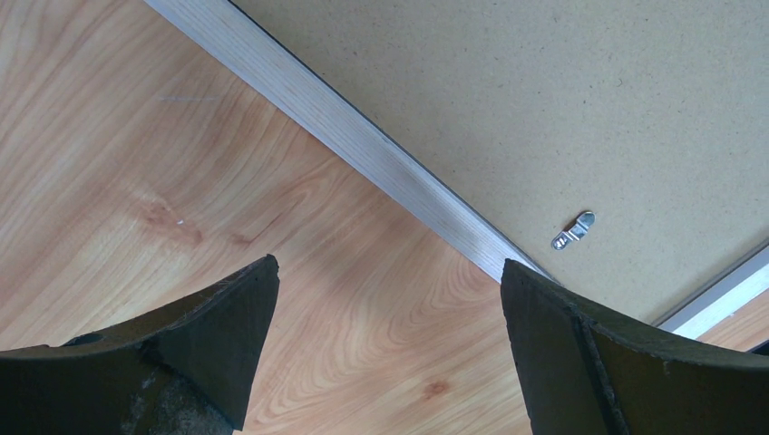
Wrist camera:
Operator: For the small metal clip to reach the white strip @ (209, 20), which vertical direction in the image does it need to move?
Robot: up
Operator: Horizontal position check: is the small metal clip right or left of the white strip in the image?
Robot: right
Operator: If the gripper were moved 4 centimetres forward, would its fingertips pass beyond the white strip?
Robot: no
